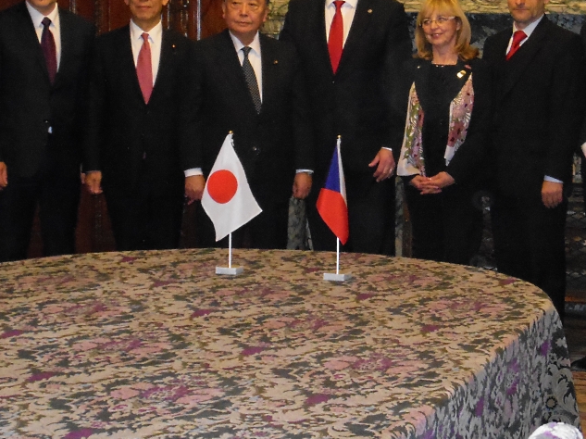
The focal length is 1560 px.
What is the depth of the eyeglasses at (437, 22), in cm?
689.9
